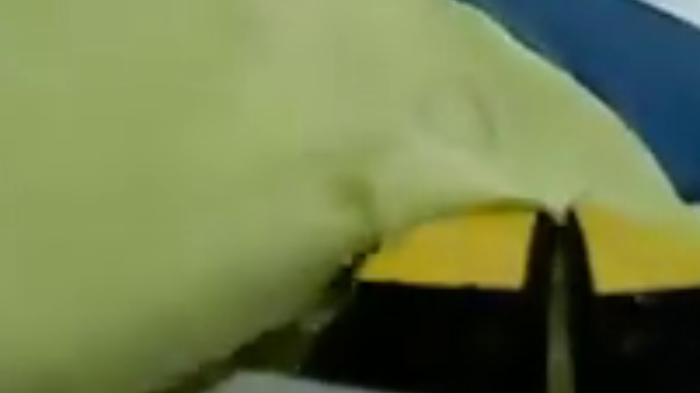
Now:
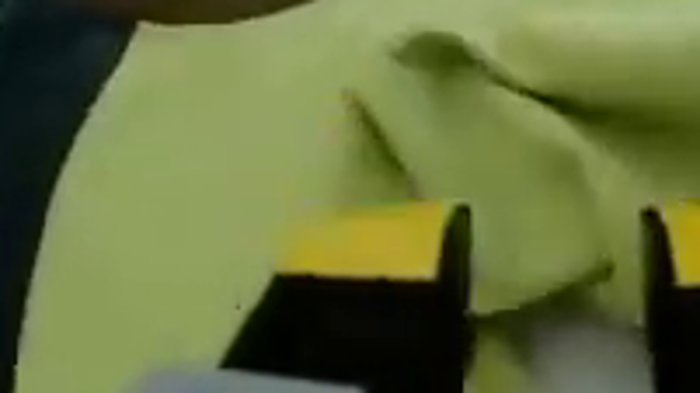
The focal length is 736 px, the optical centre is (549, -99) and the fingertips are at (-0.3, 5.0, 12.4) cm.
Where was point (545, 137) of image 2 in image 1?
[383, 186]
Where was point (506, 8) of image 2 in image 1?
[384, 46]
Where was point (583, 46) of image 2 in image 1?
[443, 114]
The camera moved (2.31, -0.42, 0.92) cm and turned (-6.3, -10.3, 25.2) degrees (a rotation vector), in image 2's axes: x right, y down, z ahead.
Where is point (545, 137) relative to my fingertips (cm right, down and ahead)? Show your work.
Match in image 1: (383, 186)
Lens distortion: significant, but it mostly cancels in the depth
Without the rotation = (383, 186) rotated by (6.3, 10.3, -25.2) degrees = (630, 109)
Parallax in x = 630 - 545 = 85 px
Pixels from centre = 630 - 549 = 81 px
Depth = (focal length × move right - pixels from centre × move ahead) / parallax = (736 × 2.31 - 81 × 0.92) / 85 = (1700.16 - 74.52) / 85 = 1625.64 / 85 = 19.1 cm
Right of the camera ≈ -0.1 cm
Down from the camera ≈ 6.4 cm
From the fingertips = (right, down, depth) - fingertips = (-0.1, 6.4, 19.1) - (-0.3, 5.0, 12.4) = (0.2, 1.4, 6.7) cm
Between the fingers? no
